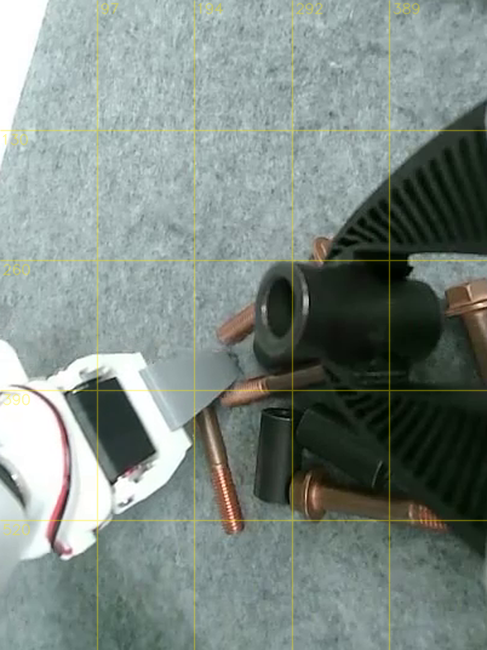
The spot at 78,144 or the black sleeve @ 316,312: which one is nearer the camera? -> the black sleeve @ 316,312
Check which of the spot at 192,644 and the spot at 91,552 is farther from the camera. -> the spot at 91,552
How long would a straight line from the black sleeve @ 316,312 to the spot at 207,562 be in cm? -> ~18.5cm
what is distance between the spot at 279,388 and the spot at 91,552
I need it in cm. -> ~16.4cm
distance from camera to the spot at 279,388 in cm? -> ~21.7cm
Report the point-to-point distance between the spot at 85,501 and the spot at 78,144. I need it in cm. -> ~23.4cm
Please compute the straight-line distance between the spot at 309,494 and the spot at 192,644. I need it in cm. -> ~10.9cm
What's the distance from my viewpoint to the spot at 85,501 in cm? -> ~16.0cm
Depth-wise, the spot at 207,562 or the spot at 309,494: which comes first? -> the spot at 309,494
